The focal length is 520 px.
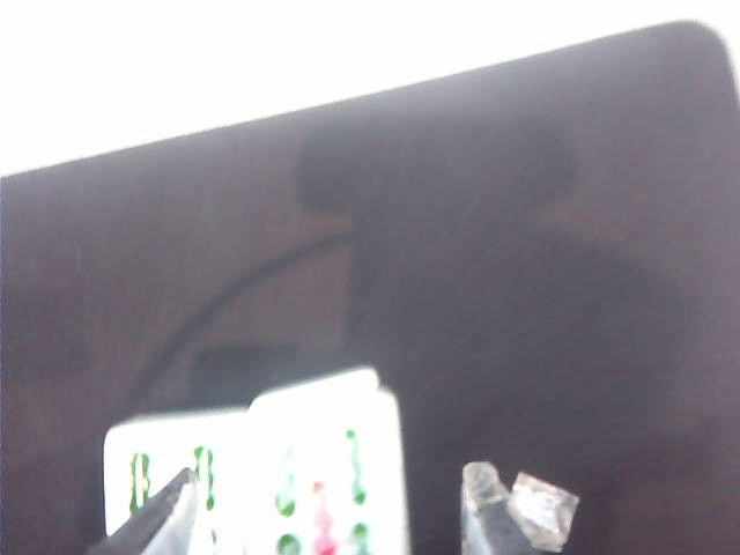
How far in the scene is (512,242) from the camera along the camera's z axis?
16.4 cm

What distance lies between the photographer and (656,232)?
0.169 metres

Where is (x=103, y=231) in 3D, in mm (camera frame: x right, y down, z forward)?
(-80, -14, 153)

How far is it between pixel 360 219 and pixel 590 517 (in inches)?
4.53

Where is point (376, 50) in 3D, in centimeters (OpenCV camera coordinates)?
(-0.1, -7.2, 16.5)

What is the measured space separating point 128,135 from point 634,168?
156 mm

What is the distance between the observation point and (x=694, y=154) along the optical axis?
0.562 feet

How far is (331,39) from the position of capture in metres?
0.164

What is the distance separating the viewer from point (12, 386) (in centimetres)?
14.8

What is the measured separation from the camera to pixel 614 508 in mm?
162

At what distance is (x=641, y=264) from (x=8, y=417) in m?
0.193

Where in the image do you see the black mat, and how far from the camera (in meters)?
(555, 289), 0.165 meters

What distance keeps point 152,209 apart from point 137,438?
6.5 cm

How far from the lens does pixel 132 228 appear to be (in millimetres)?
154

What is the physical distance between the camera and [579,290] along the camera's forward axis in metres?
0.165
